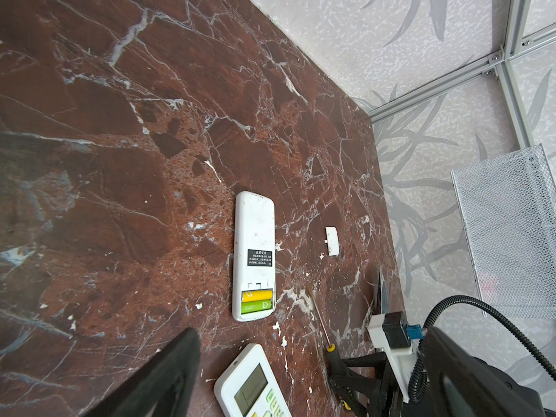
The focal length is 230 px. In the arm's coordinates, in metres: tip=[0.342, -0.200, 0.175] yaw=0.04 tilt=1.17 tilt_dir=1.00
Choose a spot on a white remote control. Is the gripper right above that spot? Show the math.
White remote control: at (254, 288)
Spot straight below the gripper: (141, 329)
Error right in the image: about 0.097 m
Error up in the image: about 0.034 m
Image right, in the arm's axes = (cos(yaw), sin(yaw)) = (cos(0.04), sin(0.04)) = (0.999, 0.040)
Image up, in the arm's axes = (-sin(yaw), cos(yaw)) = (-0.040, 0.999)
Move = error right * image right + error up * image up = 0.097 * (0.999, 0.040) + 0.034 * (-0.040, 0.999) = (0.096, 0.038) m
Target = tip + move = (0.342, -0.200) + (0.096, 0.038) = (0.438, -0.162) m
Length of the move = sqrt(0.096^2 + 0.038^2) = 0.103 m
Lined up (within 0.02 m)? 0.103 >= 0.02, so no
